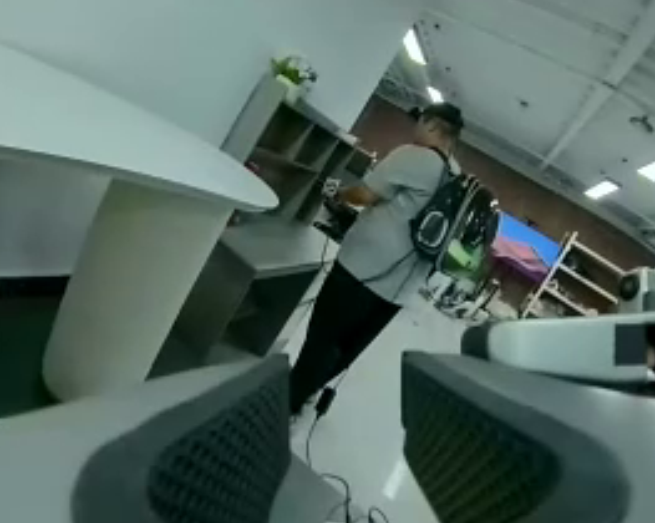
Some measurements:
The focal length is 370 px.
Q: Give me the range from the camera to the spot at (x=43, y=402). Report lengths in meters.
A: 0.853 meters
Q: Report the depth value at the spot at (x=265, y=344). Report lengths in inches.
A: 79.8 inches
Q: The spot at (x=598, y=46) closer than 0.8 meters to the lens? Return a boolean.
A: False
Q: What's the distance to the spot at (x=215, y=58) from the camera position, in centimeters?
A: 104.9 centimeters
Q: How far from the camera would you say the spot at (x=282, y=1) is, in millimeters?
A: 1090 millimeters
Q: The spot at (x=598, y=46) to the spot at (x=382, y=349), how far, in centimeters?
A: 270.4 centimeters
